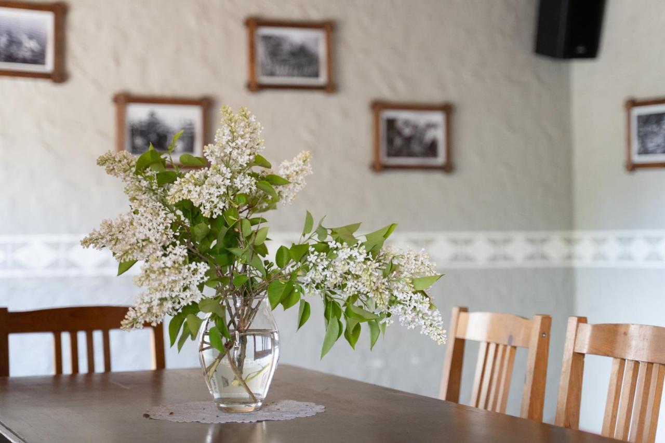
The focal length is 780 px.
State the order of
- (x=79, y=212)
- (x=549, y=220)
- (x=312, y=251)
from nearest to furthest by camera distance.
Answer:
(x=312, y=251) < (x=79, y=212) < (x=549, y=220)

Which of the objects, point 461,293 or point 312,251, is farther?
point 461,293

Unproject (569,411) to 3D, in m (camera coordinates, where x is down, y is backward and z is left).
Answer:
(0.43, -1.76, -0.53)

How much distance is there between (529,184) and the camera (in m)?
4.52

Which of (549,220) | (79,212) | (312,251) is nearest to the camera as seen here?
(312,251)

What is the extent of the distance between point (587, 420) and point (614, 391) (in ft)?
9.57

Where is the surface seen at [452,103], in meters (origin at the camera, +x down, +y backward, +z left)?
(-0.66, -4.40, -0.67)

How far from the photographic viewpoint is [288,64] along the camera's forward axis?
13.5ft

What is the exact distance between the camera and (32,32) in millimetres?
3783

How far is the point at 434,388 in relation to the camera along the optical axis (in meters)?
4.27

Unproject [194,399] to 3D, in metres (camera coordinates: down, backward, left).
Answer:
(0.40, -1.78, 0.31)

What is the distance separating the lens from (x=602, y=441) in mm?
1336

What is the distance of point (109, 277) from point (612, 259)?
266 centimetres

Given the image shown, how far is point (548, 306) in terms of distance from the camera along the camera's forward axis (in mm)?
4504

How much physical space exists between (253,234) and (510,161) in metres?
3.22

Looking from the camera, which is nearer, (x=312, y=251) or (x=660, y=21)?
(x=312, y=251)

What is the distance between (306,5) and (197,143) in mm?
945

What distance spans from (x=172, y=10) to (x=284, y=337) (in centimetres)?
177

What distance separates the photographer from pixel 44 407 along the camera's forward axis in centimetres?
168

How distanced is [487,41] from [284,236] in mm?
1621

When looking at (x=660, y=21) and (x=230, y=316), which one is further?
(x=660, y=21)

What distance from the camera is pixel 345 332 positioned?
1523 millimetres

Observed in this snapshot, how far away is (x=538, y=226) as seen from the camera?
451cm
